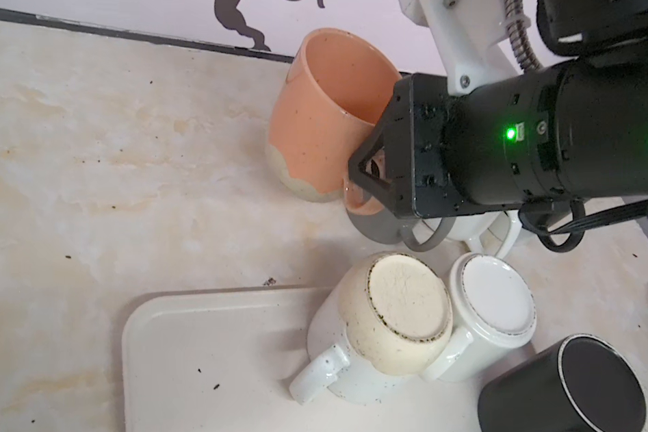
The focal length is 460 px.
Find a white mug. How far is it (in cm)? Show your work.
Location: (383, 322)
Edge pixels: (331, 391), (428, 268)
Size in the image = √((428 - 331)² + (391 - 268)²) = 157 px
Real size ≈ 11.5 cm
Distance = focal length · real size / size in the image = 460 · 11.5 / 157 = 33.7 cm
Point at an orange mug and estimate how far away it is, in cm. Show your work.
Location: (342, 77)
Edge pixels: (288, 187), (362, 39)
Size in the image = √((362 - 288)² + (187 - 39)²) = 165 px
Real size ≈ 11.8 cm
Distance = focal length · real size / size in the image = 460 · 11.8 / 165 = 32.9 cm
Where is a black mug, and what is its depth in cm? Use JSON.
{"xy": [561, 411], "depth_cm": 33.3}
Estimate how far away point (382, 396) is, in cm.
36.3
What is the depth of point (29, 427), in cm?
29.7
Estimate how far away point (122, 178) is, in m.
0.411
